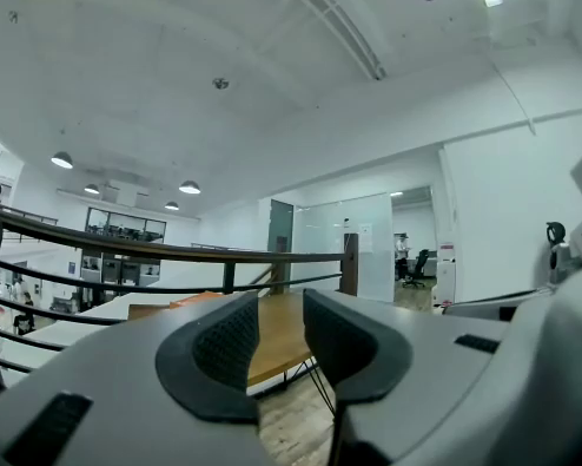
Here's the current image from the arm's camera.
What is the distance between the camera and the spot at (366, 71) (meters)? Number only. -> 1.66
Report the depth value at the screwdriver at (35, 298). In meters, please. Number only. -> Not in the image
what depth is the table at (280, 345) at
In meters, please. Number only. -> 0.54
